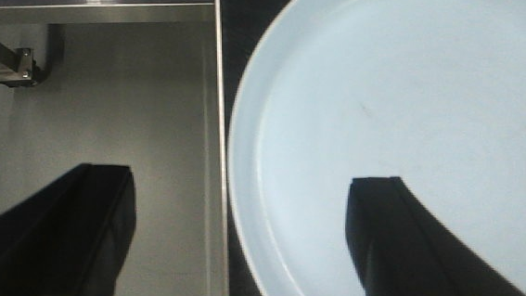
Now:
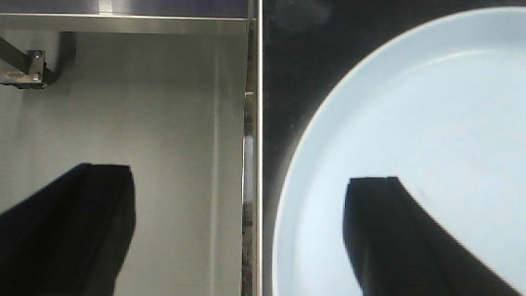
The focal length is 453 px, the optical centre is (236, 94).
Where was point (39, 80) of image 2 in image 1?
[29, 77]
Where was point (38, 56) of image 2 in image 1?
[27, 53]
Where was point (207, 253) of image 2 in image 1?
[202, 241]
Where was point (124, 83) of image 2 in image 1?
[114, 80]
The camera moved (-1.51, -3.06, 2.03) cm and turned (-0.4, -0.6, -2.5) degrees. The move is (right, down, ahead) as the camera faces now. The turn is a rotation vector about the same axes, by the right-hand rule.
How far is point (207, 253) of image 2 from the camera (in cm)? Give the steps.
Same point in image 1: (202, 241)
Lens distortion: small
With the camera's turn undone = (202, 241) rotated by (0.4, 0.6, 2.5) degrees = (201, 236)
Shift in y = 236 - 253 = -17 px
Pixels from centre = 236 - 94 = 142 px
Depth = (focal length × move down - pixels from centre × move ahead) / shift = (453 × (-3.06) - 142 × 2.03) / (-17) = (-1386.18 - 288.26) / (-17) = -1674.44 / (-17) = 98.5 cm
